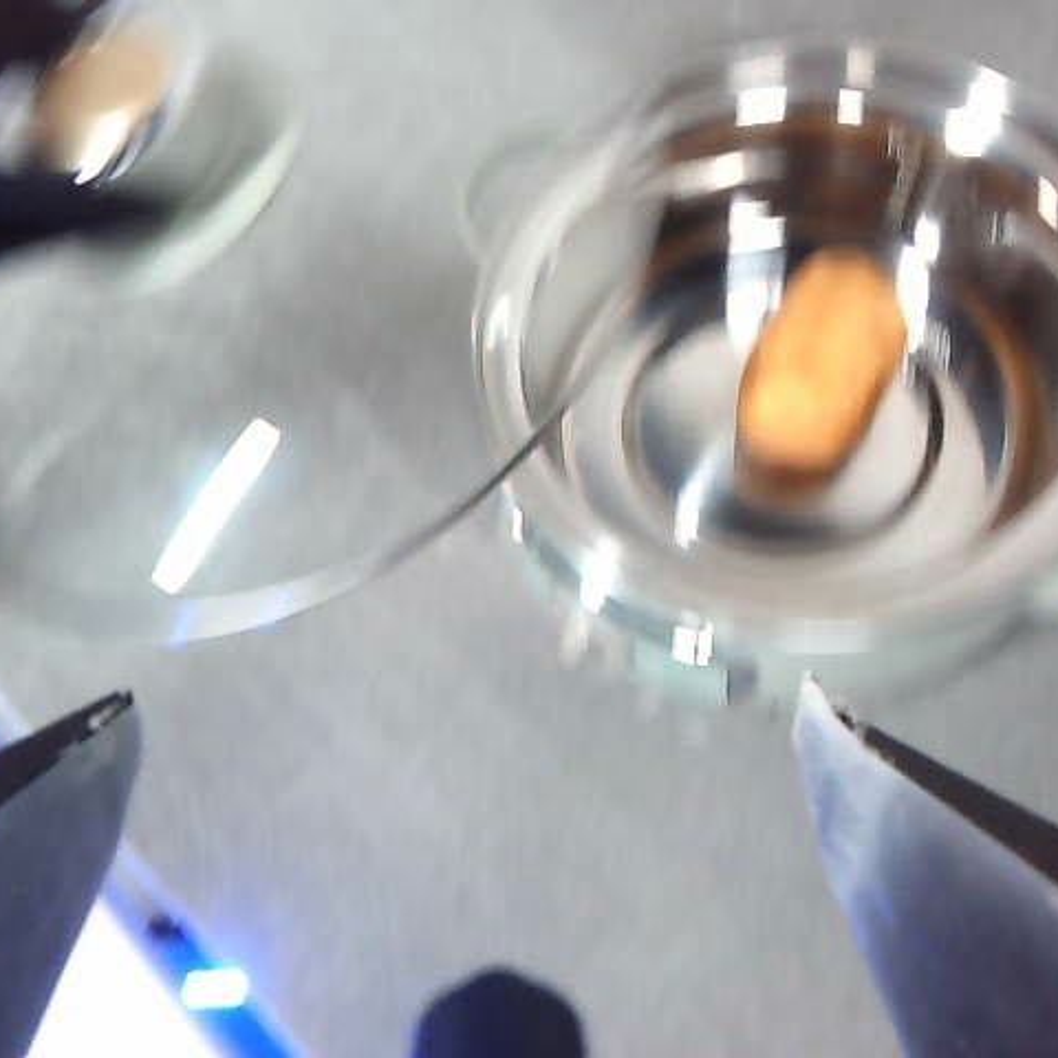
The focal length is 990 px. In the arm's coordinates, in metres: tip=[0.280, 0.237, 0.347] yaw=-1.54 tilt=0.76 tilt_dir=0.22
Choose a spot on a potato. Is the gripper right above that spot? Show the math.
Potato: pixel (825, 369)
Going straight down, the gripper lands at: (610, 856)
Offset right in the picture ≈ 0.094 m
Offset up in the picture ≈ 0.172 m
Picture right, in the arm's axes = (cos(yaw), sin(yaw)) = (cos(-1.54), sin(-1.54)) = (0.031, -1.000)
Picture up, in the arm's axes = (-sin(yaw), cos(yaw)) = (1.000, 0.031)
Move = offset right × picture right + offset up × picture up = 0.094 × (0.031, -1.000) + 0.172 × (1.000, 0.031) = (0.175, -0.089) m
Target = tip + move = (0.280, 0.237) + (0.175, -0.089) = (0.455, 0.148) m
Length of the move = √(0.175² + (-0.089)²) = 0.196 m
Lined up (within 0.02 m)? 0.196 ≥ 0.02, so no
